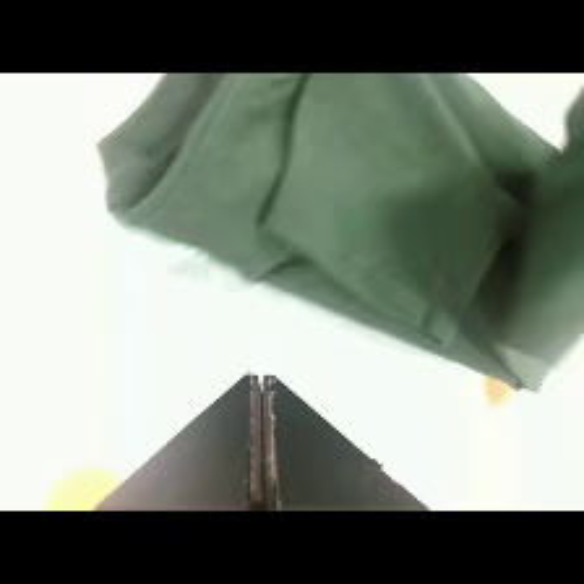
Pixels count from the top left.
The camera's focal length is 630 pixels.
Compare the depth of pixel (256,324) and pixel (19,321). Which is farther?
Pixel (256,324).
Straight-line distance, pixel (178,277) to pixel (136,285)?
0.9in.
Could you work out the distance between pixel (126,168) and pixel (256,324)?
4.1in.
